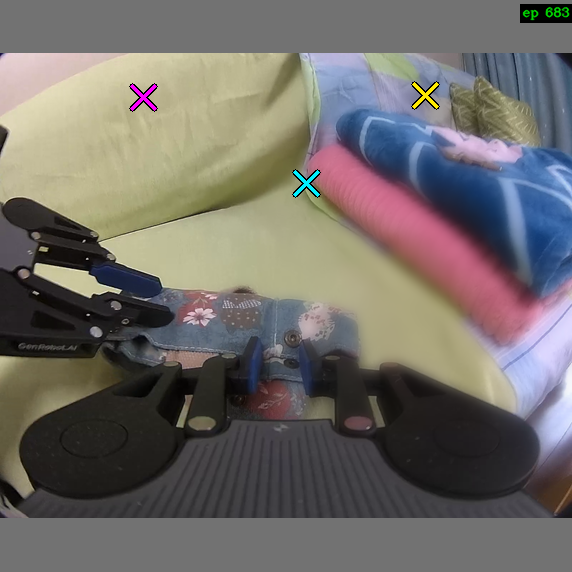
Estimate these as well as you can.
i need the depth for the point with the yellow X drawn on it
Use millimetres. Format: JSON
{"result_mm": 490}
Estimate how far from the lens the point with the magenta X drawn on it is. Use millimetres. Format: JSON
{"result_mm": 391}
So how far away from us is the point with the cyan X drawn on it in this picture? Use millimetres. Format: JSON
{"result_mm": 545}
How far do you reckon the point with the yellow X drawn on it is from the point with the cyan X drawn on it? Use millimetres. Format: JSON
{"result_mm": 430}
